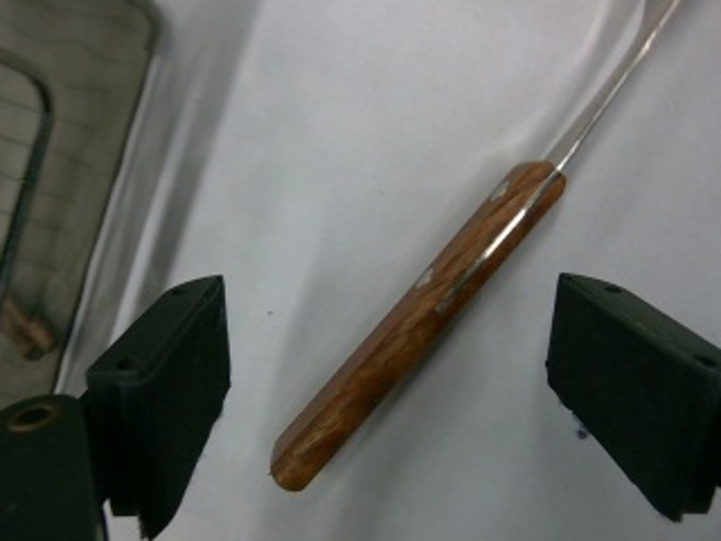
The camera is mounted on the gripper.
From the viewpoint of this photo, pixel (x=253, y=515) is 13.6 centimeters away.
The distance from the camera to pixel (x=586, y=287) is 9.0 centimeters.
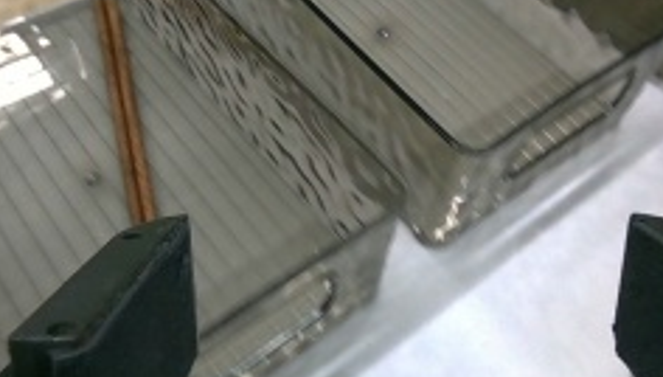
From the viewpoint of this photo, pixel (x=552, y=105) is 24.0 centimeters away.
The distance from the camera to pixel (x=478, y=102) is 34.1 centimeters.
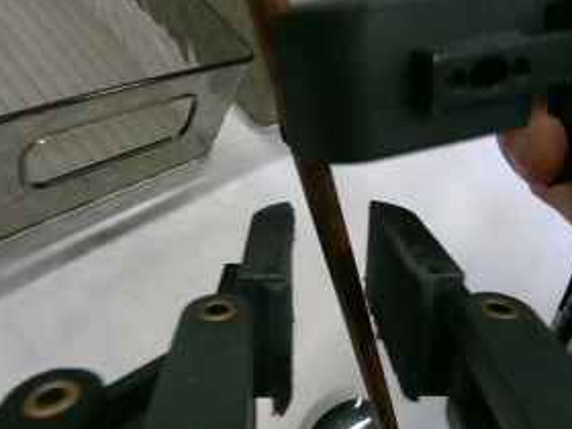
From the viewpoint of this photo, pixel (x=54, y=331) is 18.7 centimeters away.
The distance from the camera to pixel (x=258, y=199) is 27.4 centimeters.
